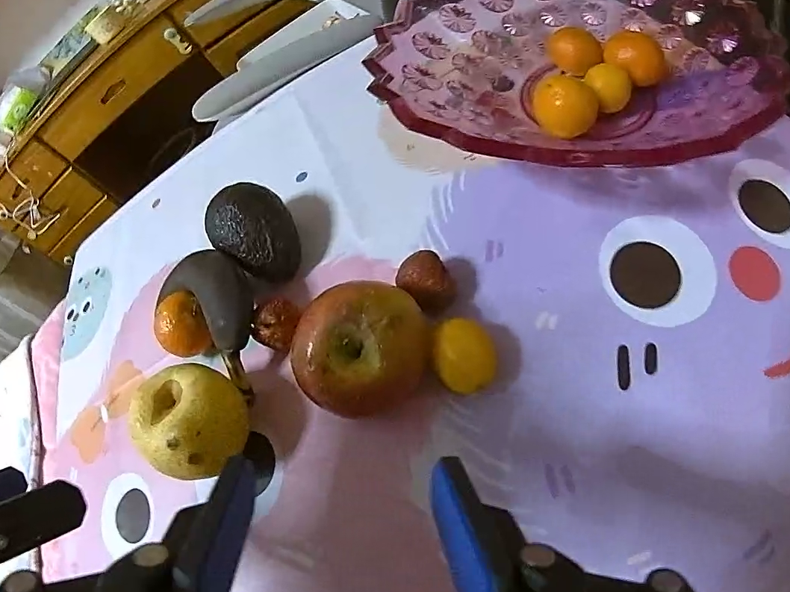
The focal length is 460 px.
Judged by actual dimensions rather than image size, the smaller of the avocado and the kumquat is the kumquat.
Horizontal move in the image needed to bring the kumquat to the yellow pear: left.
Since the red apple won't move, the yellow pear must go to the right in the image to meet it.
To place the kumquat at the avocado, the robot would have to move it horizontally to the left in the image.
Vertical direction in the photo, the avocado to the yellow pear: down.
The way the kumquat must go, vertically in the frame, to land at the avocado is up.
